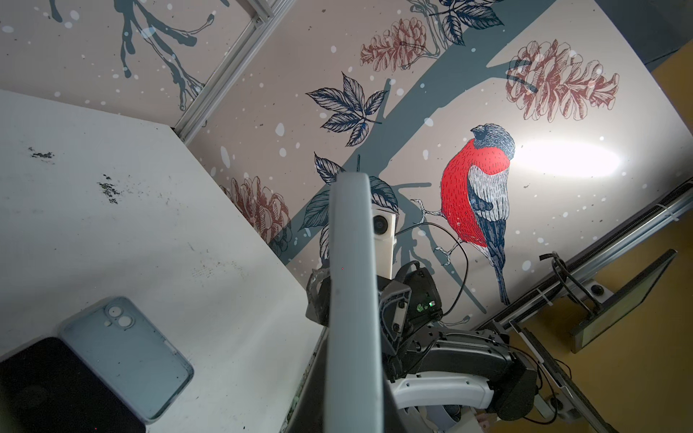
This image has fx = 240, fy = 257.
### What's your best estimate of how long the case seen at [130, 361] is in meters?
0.151

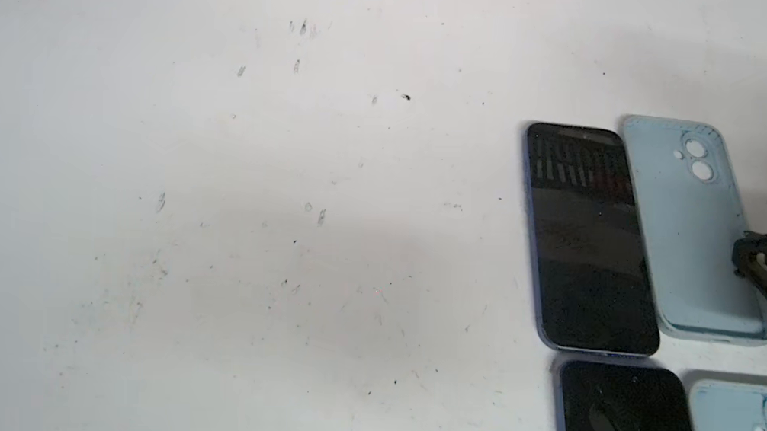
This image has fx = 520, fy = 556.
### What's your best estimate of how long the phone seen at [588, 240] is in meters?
0.145

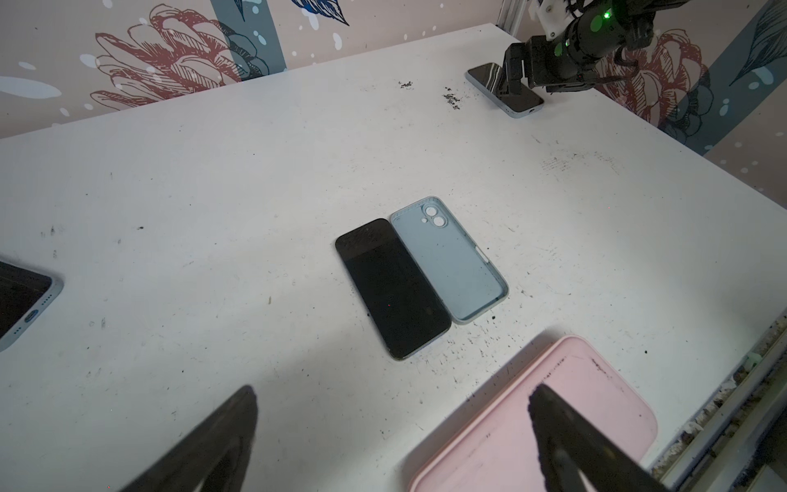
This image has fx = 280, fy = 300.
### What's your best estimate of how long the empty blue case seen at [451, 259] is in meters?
0.153

